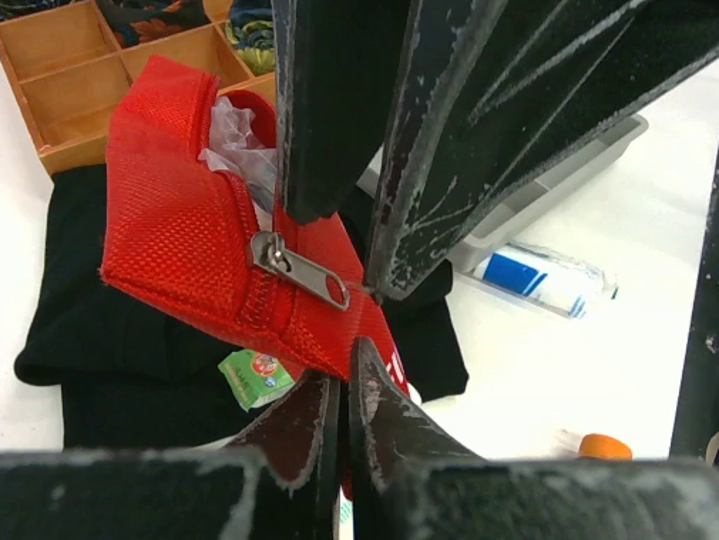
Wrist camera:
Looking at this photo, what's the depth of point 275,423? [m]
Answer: 0.088 metres.
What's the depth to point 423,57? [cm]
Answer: 7.6 centimetres.
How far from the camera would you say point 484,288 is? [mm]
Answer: 408 millimetres.
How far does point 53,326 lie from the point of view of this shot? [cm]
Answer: 33.7 centimetres.
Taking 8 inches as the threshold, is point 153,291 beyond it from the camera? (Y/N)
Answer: N.
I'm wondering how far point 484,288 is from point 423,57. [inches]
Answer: 13.6 inches.
